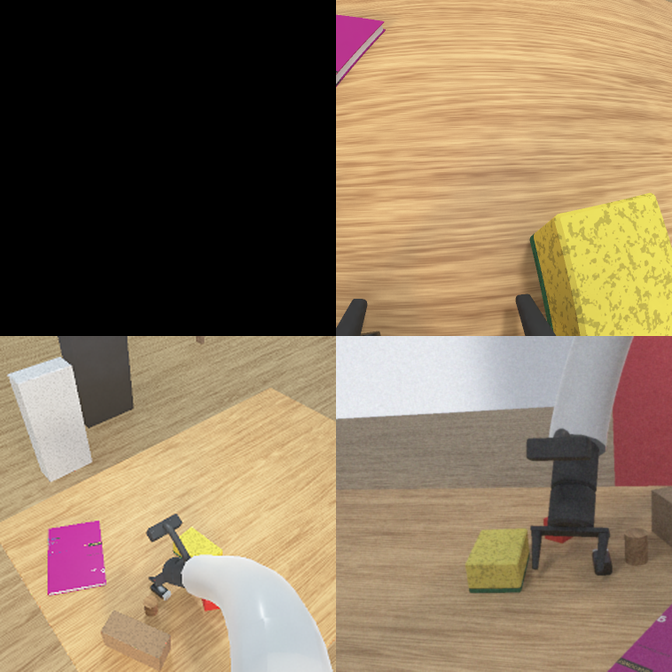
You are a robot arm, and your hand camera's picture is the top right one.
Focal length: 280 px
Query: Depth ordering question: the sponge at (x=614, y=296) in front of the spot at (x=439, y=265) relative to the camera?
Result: yes
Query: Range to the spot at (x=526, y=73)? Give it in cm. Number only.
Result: 21.5
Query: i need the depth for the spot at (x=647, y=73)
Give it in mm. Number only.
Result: 254
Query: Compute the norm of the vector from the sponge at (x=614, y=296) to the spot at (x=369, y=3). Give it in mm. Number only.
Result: 312
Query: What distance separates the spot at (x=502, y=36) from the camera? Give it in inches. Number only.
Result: 9.2
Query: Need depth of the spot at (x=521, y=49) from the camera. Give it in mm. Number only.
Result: 229
